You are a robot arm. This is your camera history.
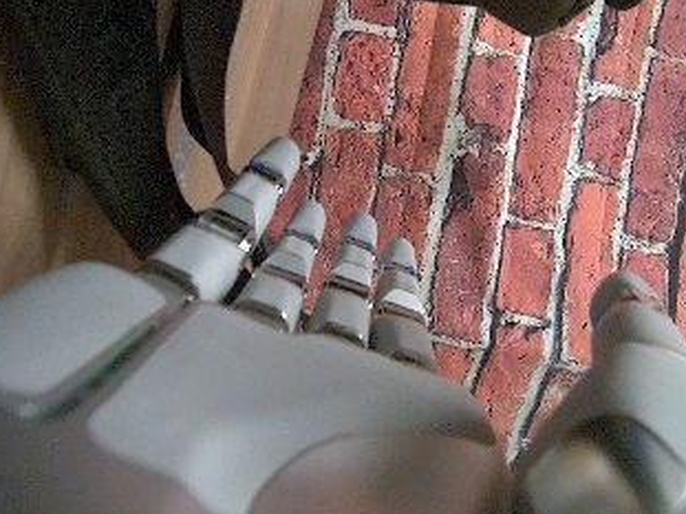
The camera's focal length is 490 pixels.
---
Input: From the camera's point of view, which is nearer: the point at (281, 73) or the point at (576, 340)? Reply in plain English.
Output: The point at (281, 73), by the look of it.
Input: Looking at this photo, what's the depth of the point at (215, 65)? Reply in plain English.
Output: 18.4cm from the camera.
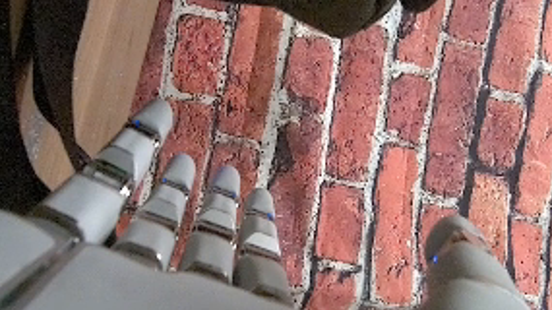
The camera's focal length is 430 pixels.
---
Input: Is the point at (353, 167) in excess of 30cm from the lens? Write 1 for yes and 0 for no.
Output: 1
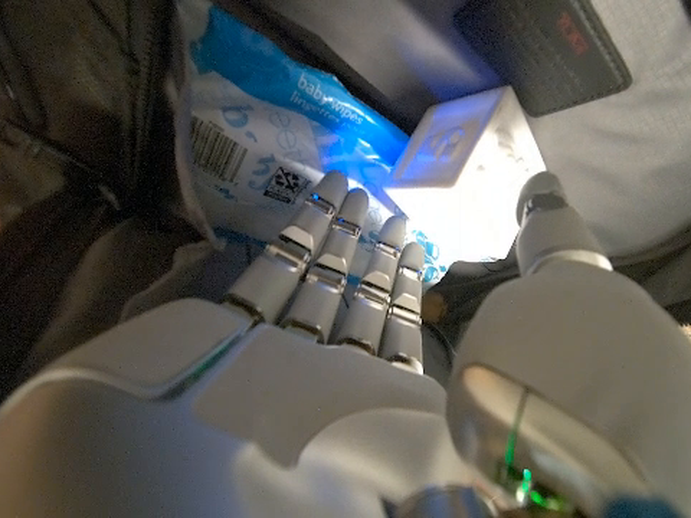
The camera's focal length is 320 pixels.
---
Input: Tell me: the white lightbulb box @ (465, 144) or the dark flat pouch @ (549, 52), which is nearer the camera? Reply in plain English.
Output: The dark flat pouch is nearer.
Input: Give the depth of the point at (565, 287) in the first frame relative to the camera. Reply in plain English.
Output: Maybe 48.6cm.
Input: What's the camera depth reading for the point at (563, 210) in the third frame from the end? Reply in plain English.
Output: Around 49.4cm.
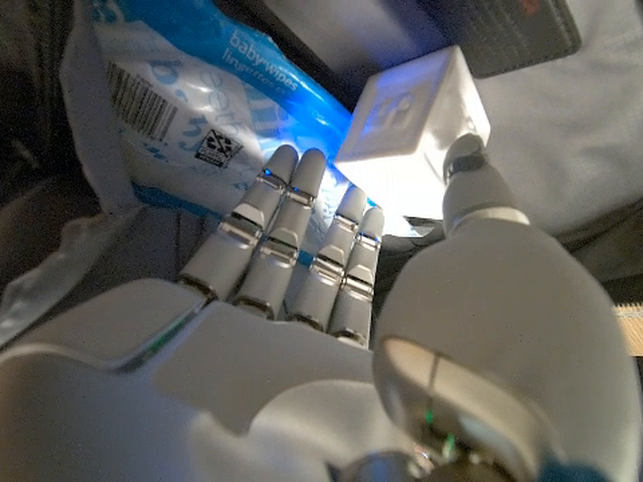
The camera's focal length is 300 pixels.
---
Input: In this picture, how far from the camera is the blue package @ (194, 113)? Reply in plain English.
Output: About 16.4cm from the camera.
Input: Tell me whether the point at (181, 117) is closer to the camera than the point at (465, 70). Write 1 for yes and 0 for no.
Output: 0
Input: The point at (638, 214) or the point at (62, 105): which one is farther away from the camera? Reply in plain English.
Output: The point at (638, 214) is more distant.
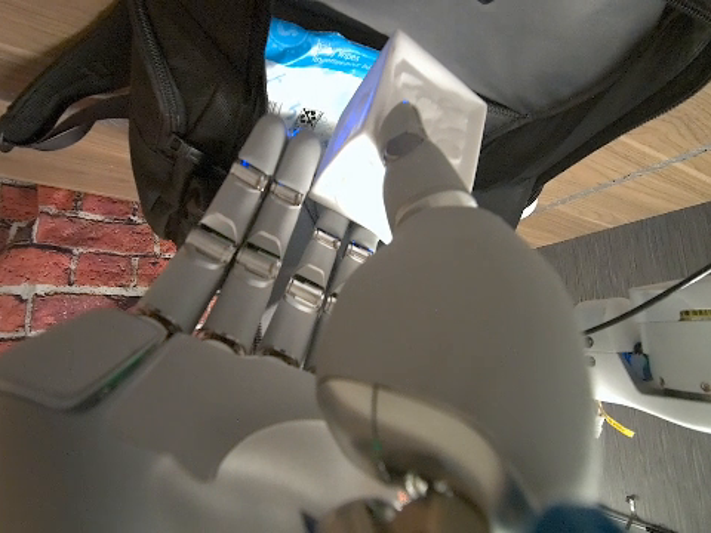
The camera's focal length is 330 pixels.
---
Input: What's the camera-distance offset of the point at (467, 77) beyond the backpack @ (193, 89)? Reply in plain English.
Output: The point at (467, 77) sits 8.8cm further back.
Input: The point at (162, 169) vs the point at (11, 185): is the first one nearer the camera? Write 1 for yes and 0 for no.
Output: 1
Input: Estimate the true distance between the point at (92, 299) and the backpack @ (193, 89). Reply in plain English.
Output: approx 51.6cm
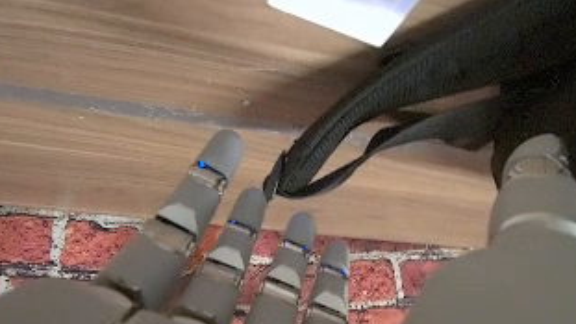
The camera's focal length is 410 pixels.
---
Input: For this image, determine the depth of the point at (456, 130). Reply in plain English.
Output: The camera is 27.9cm from the point at (456, 130).
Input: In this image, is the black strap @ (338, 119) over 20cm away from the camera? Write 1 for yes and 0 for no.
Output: 1
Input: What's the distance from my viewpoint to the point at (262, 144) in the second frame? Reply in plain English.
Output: The point at (262, 144) in the second frame sits about 51.1cm away.
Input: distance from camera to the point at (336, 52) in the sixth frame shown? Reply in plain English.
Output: Looks like 27.3cm.
